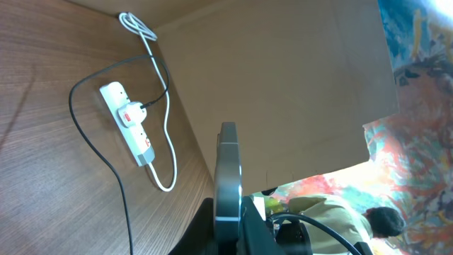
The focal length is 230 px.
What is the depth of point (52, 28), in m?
0.422
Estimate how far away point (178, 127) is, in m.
0.831
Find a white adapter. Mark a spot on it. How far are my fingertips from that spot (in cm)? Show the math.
Where the fingertips would meet: at (224, 209), depth ≈ 9.5 cm
White adapter: at (129, 115), depth ≈ 49.1 cm
Forward = object depth - fingertip depth = 49.1 - 9.5 = 39.6 cm
Right of the fingertips ≈ -20.7 cm
Down from the fingertips ≈ -6.0 cm
Total distance = √(forward² + right² + down²) = √(39.6² + (-20.7)² + (-6.0)²) = 45.1 cm
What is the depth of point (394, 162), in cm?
225.5
